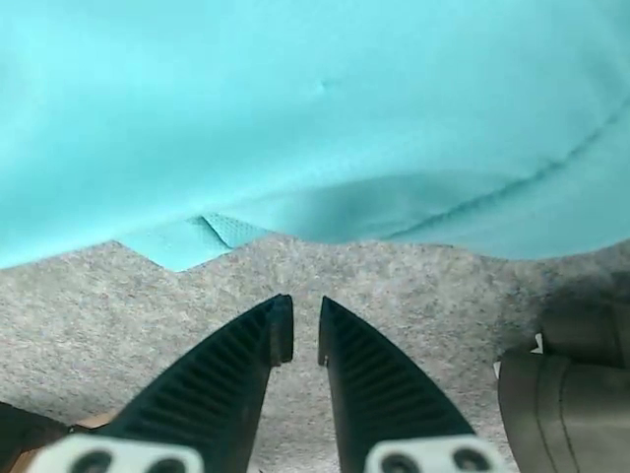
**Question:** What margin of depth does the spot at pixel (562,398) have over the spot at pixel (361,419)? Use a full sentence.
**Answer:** The spot at pixel (562,398) is farther from the camera than the spot at pixel (361,419) by 4.2 cm.

